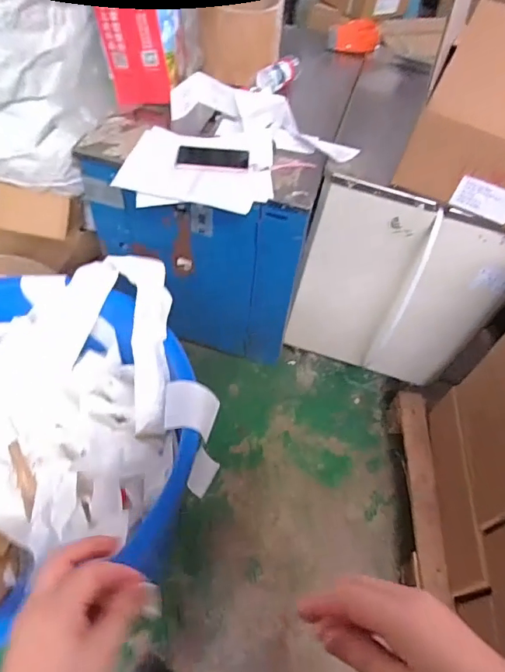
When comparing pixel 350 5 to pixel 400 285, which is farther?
pixel 350 5

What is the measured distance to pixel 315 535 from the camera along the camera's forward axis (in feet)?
4.494

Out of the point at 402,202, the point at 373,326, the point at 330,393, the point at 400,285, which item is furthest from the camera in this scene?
the point at 330,393

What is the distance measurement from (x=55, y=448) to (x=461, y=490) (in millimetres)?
924

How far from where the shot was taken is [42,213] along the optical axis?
4.057 feet

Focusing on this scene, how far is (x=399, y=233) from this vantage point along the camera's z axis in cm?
108.7

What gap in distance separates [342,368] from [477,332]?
0.486m

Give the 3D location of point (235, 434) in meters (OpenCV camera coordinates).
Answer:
(-0.051, 0.299, 1.423)

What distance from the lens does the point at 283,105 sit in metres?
1.101

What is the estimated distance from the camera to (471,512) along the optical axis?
3.586ft

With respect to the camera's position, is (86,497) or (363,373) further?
(363,373)

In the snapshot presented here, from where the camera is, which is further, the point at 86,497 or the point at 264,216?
the point at 264,216

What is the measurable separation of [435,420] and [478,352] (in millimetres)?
220

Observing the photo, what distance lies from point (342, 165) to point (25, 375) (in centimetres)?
78.0

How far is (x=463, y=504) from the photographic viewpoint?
1120mm

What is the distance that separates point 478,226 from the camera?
3.326 ft

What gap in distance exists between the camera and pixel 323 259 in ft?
4.235

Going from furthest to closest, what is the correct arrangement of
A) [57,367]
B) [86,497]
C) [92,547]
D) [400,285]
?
1. [400,285]
2. [57,367]
3. [86,497]
4. [92,547]

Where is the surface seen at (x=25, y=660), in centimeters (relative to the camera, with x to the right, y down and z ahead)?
(-13.2, 18.8, 27.1)

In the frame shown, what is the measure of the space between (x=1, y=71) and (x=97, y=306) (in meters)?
0.631

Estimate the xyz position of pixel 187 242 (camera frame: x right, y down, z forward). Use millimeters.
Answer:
(-167, -241, 1206)

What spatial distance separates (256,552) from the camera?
125.3 centimetres

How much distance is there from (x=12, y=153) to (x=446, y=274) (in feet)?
3.674
